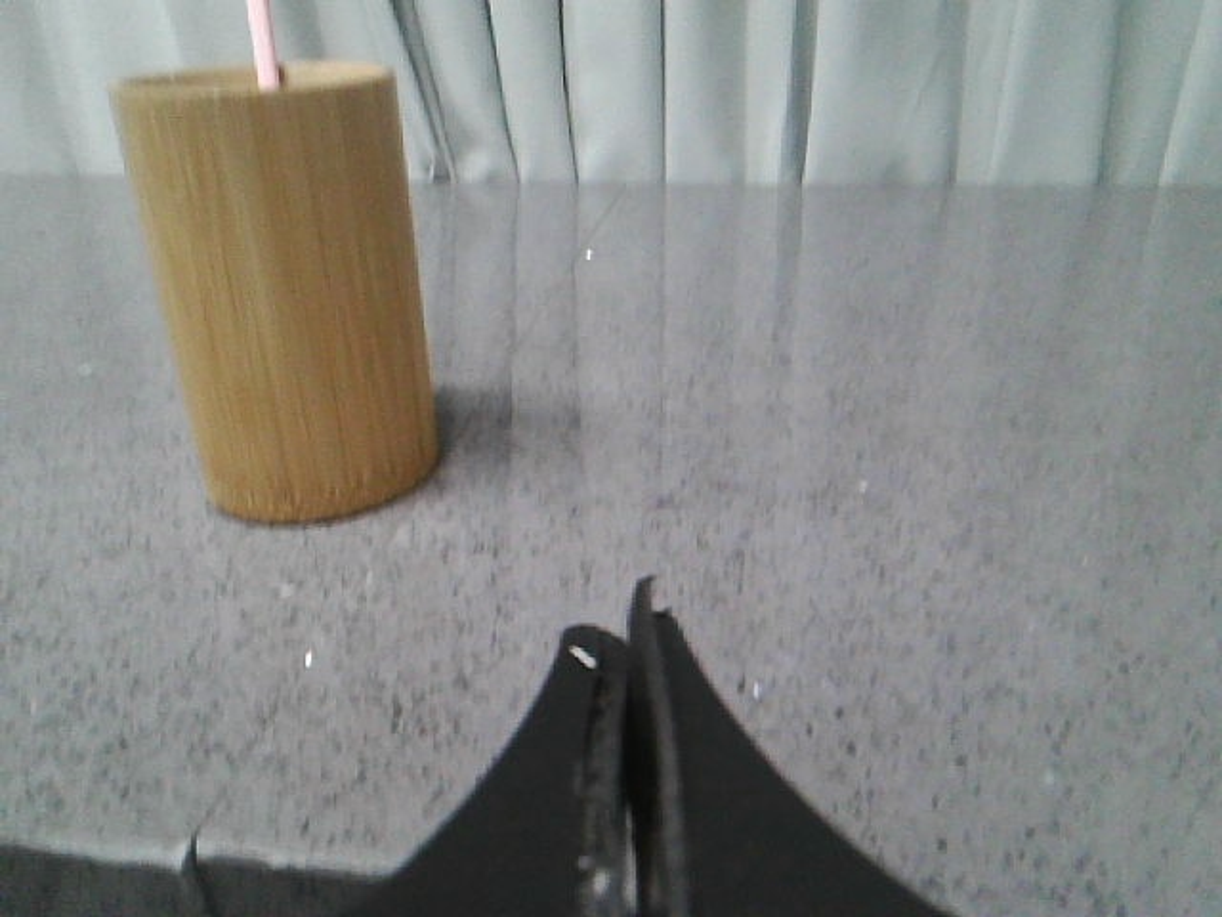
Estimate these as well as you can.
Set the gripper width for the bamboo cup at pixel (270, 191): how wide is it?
I'd estimate 7.4 centimeters.

